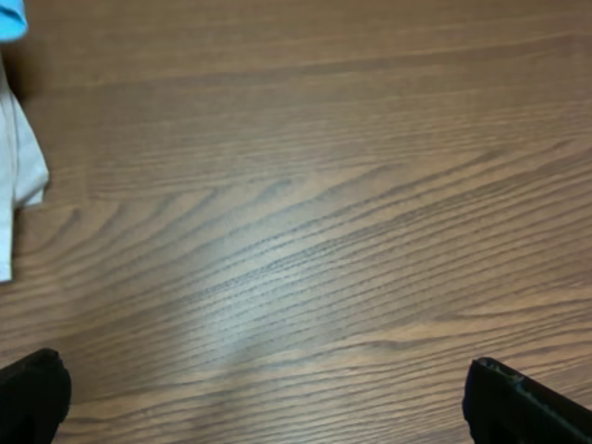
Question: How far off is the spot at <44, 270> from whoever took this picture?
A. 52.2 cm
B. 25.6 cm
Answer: B. 25.6 cm

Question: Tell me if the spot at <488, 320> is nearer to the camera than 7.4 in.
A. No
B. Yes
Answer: A. No

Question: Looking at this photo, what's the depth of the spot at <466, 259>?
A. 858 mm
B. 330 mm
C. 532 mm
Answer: B. 330 mm

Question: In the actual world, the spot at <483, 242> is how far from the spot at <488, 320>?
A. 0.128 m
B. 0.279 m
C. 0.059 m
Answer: C. 0.059 m

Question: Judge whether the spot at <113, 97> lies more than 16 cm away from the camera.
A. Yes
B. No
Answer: A. Yes

